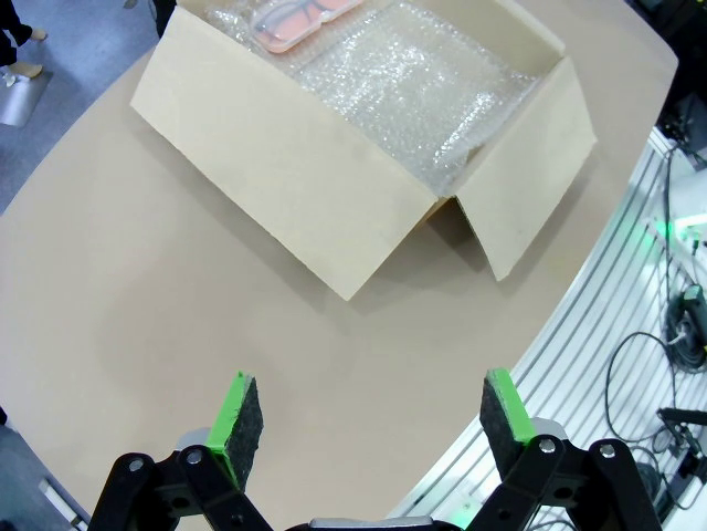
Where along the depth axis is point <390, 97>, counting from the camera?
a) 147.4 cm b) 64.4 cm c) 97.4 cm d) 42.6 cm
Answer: d)
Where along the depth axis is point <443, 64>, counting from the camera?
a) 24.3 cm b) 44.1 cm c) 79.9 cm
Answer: b)
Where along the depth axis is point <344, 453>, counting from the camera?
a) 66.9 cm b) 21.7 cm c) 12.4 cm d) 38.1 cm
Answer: d)
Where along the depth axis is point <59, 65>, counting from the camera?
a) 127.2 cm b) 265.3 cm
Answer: a)
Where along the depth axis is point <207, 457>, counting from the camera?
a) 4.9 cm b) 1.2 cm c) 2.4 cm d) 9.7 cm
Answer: d)
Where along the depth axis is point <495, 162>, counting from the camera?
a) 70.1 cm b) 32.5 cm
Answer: b)
